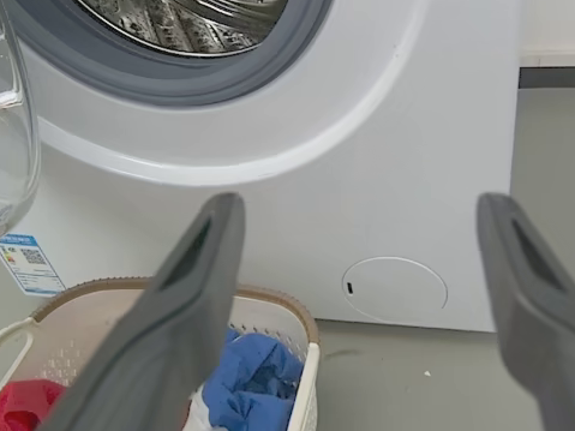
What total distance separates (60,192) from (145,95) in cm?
16.7

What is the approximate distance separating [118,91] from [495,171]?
35.5 centimetres

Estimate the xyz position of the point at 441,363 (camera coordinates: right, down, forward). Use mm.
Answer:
(171, 166, 667)

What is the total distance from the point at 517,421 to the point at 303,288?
0.864 feet

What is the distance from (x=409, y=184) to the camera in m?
0.532

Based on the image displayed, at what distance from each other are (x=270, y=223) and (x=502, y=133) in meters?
0.250

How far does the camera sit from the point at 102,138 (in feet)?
2.010

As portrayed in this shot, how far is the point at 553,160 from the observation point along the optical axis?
0.899 m

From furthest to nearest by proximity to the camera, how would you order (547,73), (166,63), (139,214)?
(547,73)
(139,214)
(166,63)

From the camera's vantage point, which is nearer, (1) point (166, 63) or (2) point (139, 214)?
(1) point (166, 63)

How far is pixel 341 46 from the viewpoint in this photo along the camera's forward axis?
1.566ft

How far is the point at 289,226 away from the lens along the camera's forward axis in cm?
60.5

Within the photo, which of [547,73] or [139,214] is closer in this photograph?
[139,214]

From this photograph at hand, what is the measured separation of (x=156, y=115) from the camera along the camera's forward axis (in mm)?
577

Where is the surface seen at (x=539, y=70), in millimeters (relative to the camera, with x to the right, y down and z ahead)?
(452, -263, 1021)

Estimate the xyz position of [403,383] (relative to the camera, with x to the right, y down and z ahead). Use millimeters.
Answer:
(127, 185, 658)

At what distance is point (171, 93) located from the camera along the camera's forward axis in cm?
55.5

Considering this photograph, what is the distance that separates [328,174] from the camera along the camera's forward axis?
54.8cm

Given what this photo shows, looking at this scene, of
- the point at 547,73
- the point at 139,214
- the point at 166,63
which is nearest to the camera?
the point at 166,63

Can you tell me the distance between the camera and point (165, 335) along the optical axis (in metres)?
0.085

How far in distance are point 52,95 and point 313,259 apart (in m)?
0.305

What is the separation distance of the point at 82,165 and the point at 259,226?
189 mm

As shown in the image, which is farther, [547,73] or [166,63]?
[547,73]
